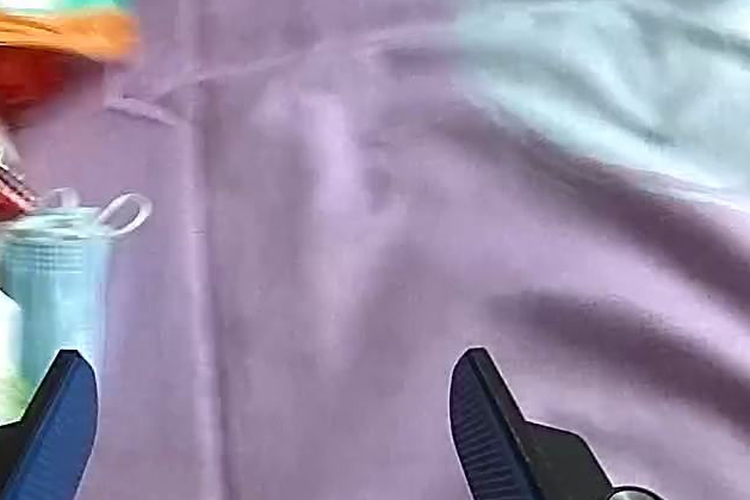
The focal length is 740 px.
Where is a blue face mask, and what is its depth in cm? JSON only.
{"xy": [44, 258], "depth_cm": 23.4}
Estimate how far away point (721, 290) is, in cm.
19.9
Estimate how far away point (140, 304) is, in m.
0.259
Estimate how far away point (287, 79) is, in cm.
29.0
